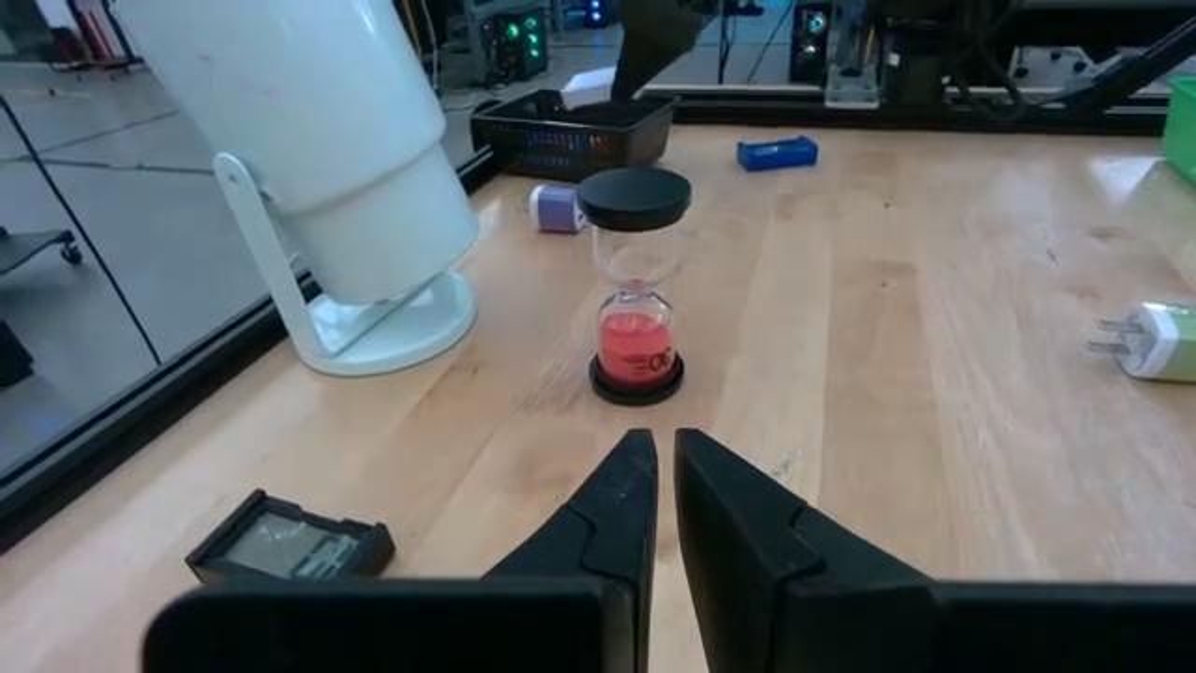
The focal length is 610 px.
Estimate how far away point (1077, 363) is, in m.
0.28
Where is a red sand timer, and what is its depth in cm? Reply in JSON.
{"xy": [632, 199], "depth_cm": 23.5}
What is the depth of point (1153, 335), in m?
0.26
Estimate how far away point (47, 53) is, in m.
4.40
